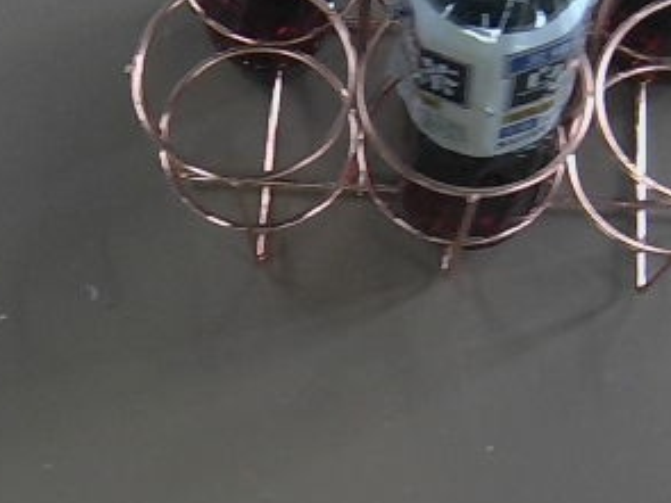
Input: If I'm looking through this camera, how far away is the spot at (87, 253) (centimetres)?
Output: It's about 51.5 centimetres away.
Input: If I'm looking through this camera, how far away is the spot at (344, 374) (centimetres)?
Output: It's about 49.6 centimetres away.
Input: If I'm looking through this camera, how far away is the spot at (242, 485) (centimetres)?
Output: It's about 48.1 centimetres away.
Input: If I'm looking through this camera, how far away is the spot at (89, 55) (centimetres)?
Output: It's about 54.5 centimetres away.
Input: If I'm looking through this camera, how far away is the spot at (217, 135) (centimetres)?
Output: It's about 53.1 centimetres away.
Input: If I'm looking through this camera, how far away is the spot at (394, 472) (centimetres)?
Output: It's about 48.2 centimetres away.
